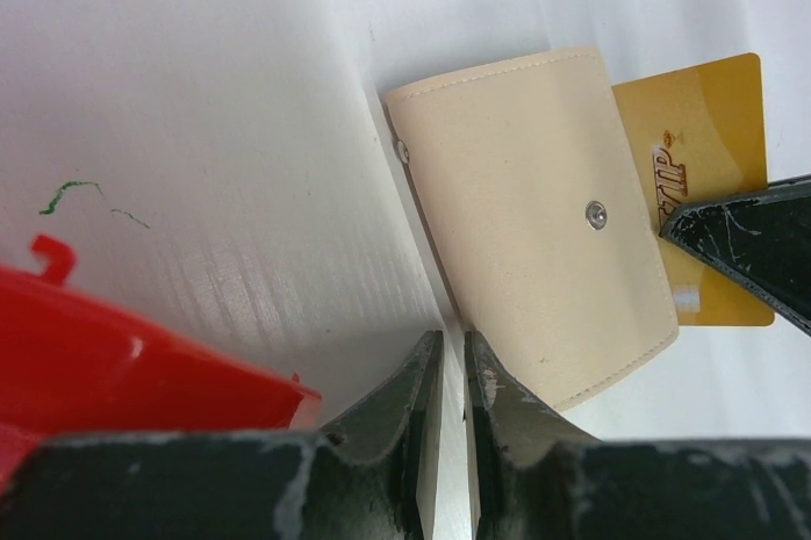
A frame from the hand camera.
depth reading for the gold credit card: 15.1cm
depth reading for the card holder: 14.2cm
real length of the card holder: 10.2cm
